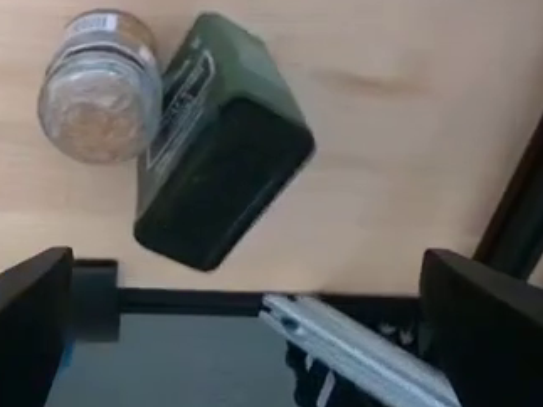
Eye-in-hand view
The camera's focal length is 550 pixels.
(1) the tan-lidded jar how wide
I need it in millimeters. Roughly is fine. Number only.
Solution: 37
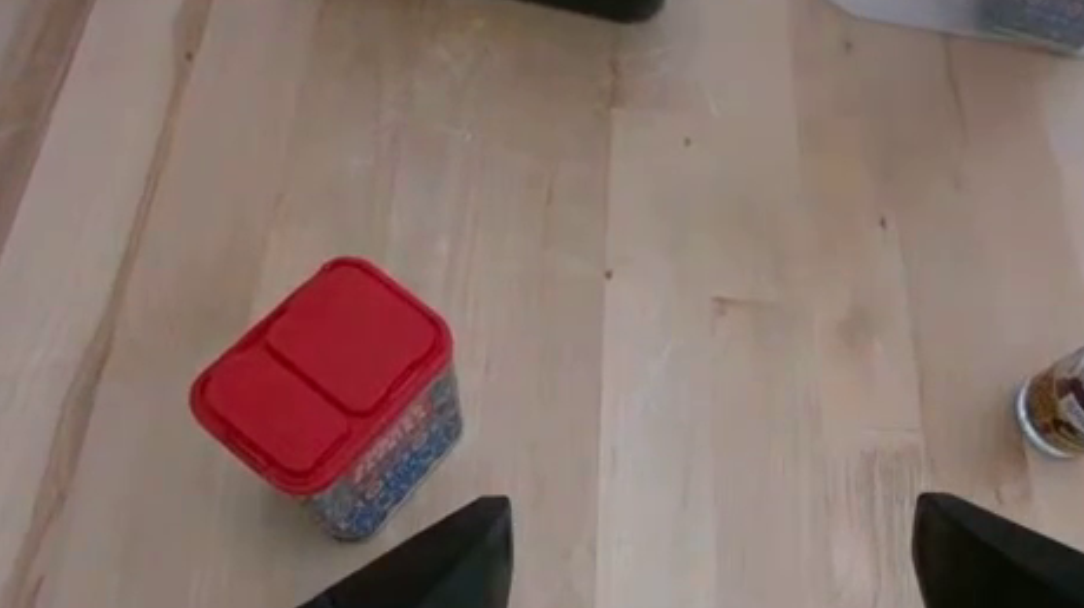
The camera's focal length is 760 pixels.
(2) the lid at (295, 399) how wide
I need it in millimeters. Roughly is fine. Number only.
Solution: 64
